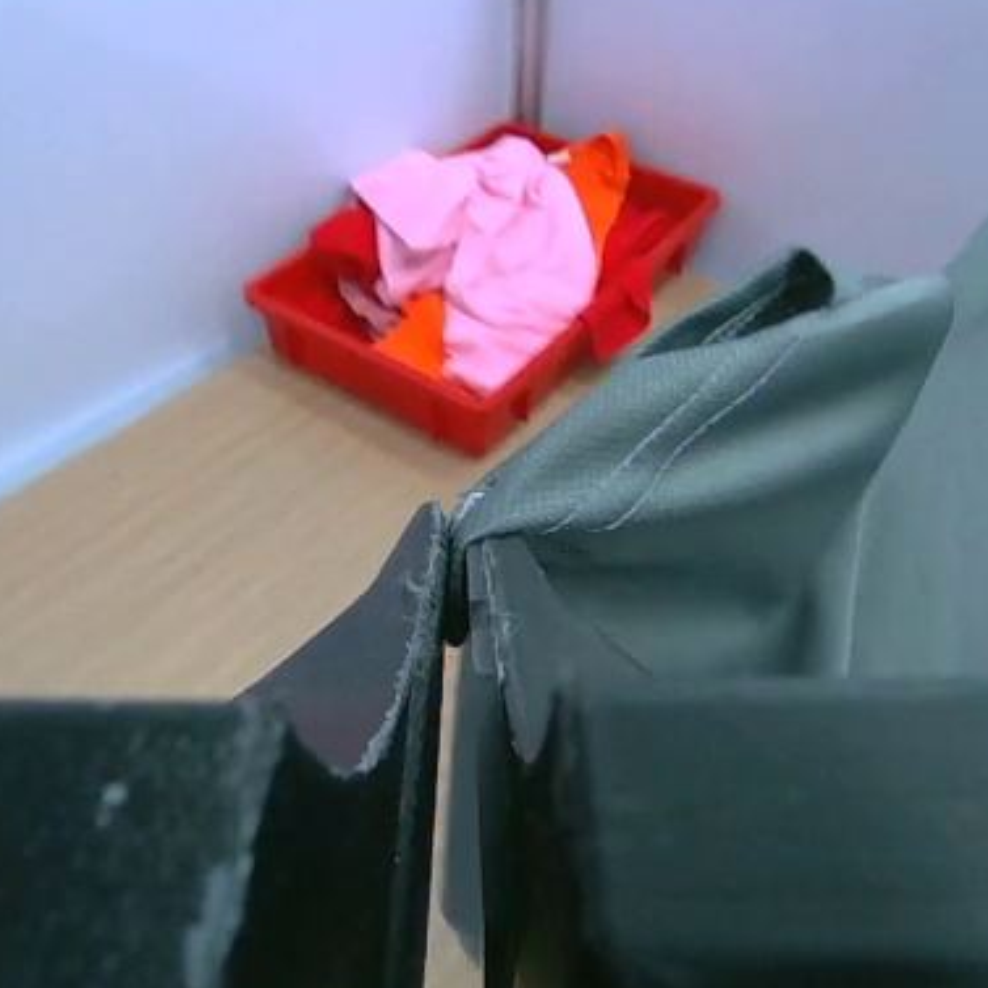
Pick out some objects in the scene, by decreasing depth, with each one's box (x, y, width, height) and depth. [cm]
1. orange cloth: [375, 131, 254, 246], 110.8 cm
2. pink cloth: [354, 136, 244, 257], 99.7 cm
3. red plastic bin: [244, 123, 477, 333], 93.4 cm

